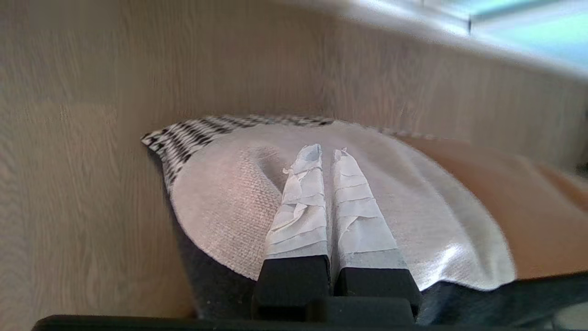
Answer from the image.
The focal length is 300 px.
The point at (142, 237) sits 516 millimeters from the camera.
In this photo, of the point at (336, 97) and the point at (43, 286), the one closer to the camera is the point at (43, 286).
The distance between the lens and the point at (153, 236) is 525 millimeters.
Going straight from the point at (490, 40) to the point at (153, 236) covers 973 millimeters.
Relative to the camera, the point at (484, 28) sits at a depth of 735 millimeters.
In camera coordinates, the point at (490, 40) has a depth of 823 millimeters.
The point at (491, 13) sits 703 millimeters from the camera.
